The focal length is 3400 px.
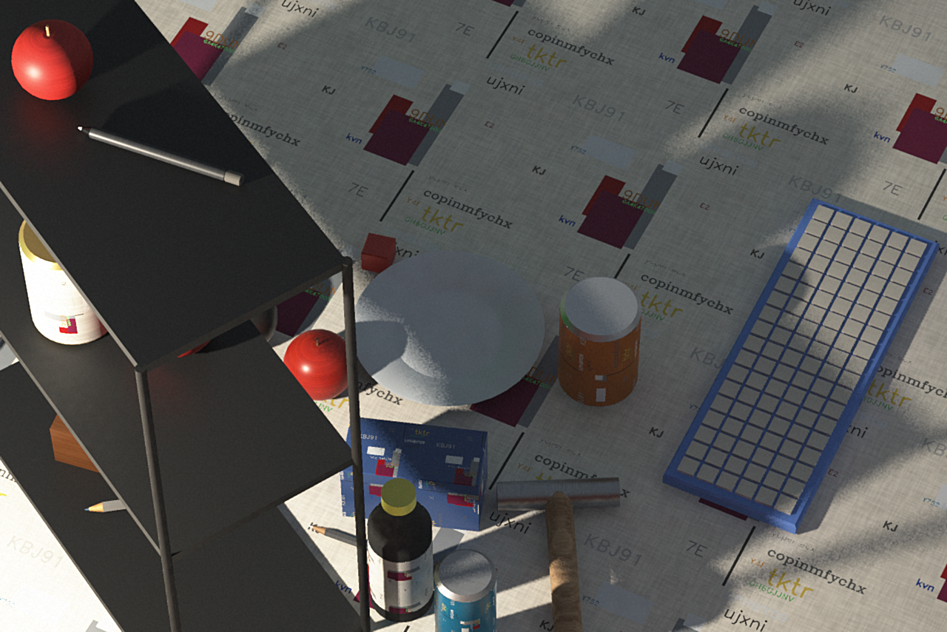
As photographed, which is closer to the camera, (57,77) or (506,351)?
(57,77)

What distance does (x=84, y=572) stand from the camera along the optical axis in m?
3.014

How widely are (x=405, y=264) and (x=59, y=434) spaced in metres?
0.382

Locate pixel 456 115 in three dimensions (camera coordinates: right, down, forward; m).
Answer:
(-0.016, -0.198, 3.343)

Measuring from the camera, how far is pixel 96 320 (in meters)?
2.820

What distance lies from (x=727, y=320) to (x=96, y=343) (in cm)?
65.5

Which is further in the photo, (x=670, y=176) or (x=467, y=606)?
(x=670, y=176)

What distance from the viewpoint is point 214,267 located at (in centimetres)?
256.0

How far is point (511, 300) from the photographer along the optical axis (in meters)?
3.193

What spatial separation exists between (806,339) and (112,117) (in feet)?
2.621

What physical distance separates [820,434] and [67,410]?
71.4 cm

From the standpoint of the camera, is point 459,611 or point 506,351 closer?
point 459,611

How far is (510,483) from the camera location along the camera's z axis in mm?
3051

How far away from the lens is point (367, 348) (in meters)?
3.156

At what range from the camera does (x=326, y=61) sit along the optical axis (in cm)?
338.5

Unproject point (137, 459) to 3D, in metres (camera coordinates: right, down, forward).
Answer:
(-0.274, 0.117, 2.771)

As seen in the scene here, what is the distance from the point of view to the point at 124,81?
2.671m

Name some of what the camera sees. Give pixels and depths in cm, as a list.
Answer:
- plate (448, 328): 318.2 cm
- bottle (400, 553): 290.4 cm
